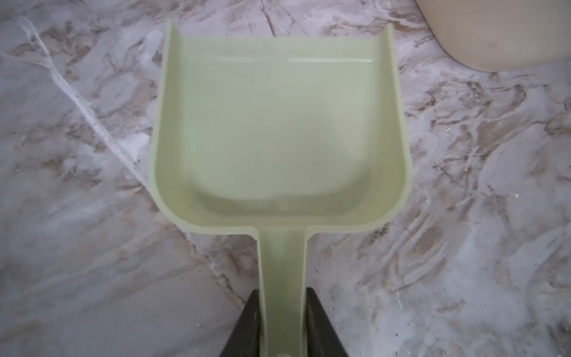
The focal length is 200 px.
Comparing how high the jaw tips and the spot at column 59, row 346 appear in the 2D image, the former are higher.
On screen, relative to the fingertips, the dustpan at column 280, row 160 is higher.
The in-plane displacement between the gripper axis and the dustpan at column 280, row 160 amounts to 0 cm to the right and 5 cm up.
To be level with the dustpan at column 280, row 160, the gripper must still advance 6 cm.
